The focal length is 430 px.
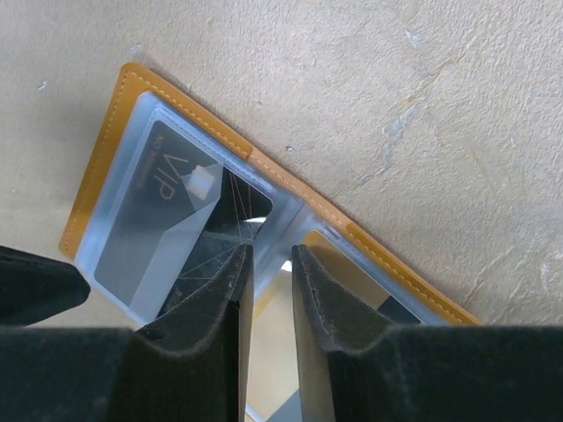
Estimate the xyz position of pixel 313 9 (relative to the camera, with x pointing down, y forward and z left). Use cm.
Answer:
(-6.3, 13.3, -1.0)

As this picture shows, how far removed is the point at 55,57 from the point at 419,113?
0.15m

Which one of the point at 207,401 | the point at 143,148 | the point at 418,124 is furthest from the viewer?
the point at 143,148

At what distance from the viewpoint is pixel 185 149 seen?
161 mm

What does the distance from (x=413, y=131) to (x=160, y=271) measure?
118mm

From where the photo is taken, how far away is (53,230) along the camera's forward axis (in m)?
0.21

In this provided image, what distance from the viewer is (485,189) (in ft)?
0.43

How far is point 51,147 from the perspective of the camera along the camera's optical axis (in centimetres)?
19.2

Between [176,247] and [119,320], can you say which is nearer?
[176,247]

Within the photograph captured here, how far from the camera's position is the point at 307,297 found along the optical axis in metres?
0.10

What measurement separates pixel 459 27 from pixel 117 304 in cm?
18.1

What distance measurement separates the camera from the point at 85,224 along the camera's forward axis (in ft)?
0.64

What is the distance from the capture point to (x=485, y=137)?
0.13 meters

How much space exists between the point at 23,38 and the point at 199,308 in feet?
0.53

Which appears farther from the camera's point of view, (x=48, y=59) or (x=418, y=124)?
(x=48, y=59)

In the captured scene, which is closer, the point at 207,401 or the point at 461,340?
the point at 461,340

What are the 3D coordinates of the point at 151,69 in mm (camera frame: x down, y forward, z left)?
(-54, 161, 50)

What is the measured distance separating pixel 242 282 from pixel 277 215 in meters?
0.05

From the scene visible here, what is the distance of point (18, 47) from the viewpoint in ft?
0.59

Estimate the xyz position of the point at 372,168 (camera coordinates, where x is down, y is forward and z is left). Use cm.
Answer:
(-1.4, 14.2, -3.0)

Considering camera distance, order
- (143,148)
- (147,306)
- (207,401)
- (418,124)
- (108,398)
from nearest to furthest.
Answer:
1. (108,398)
2. (207,401)
3. (418,124)
4. (143,148)
5. (147,306)

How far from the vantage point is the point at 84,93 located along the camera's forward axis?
0.18 m

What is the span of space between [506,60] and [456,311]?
8.0 centimetres
